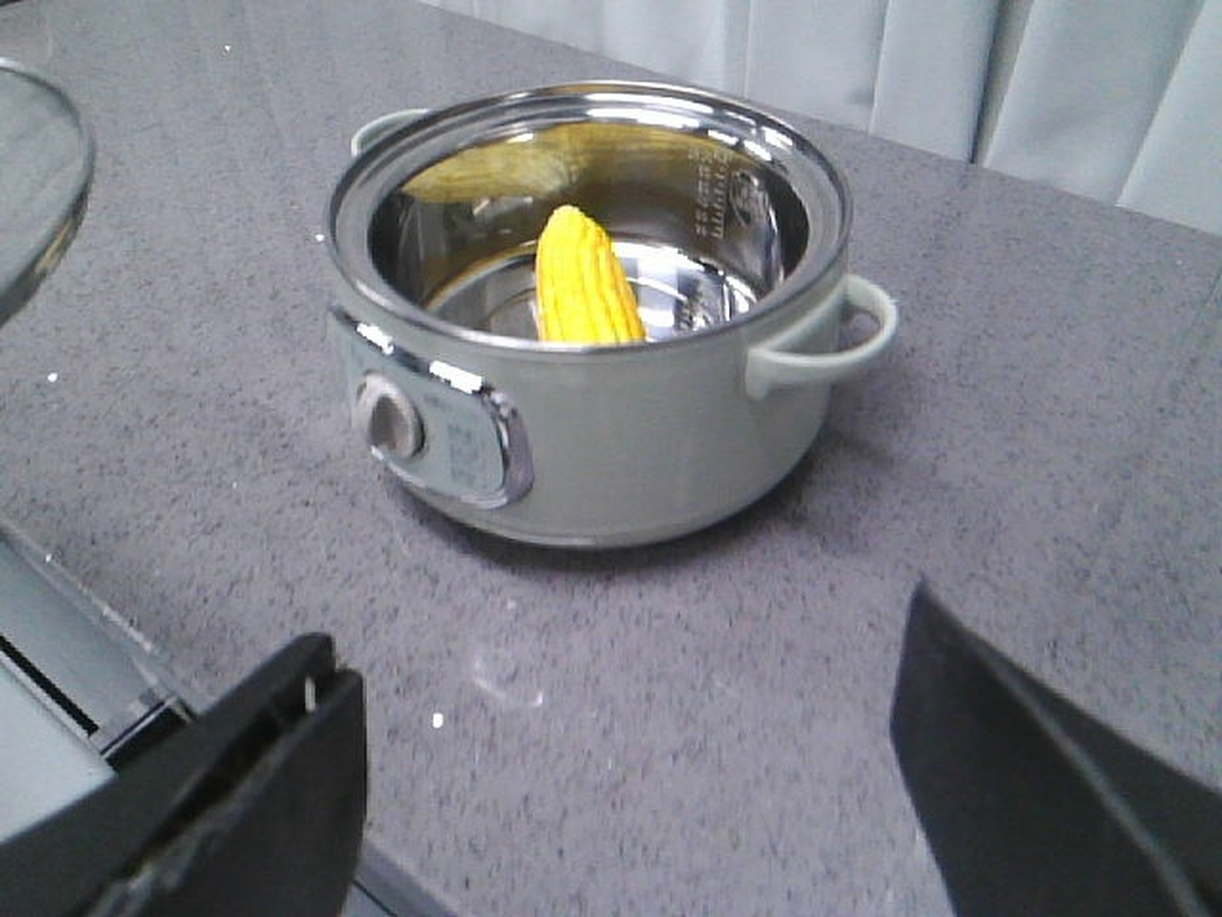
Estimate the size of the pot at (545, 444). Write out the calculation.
True span ≈ 21.5 cm
Edges: (344, 359), (844, 271)
Apparent span = √((844 − 344)² + (359 − 271)²) = 508 px
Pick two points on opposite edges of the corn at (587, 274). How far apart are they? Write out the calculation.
True span ≈ 4.4 cm
Edges: (537, 274), (623, 274)
Apparent span = 623 − 537 = 86 px
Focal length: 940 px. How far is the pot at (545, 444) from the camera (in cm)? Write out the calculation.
Distance = focal length × true span ÷ apparent span = 940 × 21.5 ÷ 508 = 39.8 cm
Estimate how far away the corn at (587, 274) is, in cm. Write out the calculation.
Distance = focal length × true span ÷ apparent span = 940 × 4.4 ÷ 86 = 48.1 cm
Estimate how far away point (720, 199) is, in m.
0.508
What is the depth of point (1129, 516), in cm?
46.4
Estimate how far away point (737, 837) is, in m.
0.352
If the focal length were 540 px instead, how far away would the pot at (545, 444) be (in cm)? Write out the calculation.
Distance = focal length × true span ÷ apparent span = 540 × 21.5 ÷ 508 = 22.9 cm
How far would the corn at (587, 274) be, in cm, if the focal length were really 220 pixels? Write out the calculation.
Distance = focal length × true span ÷ apparent span = 220 × 4.4 ÷ 86 = 11.3 cm
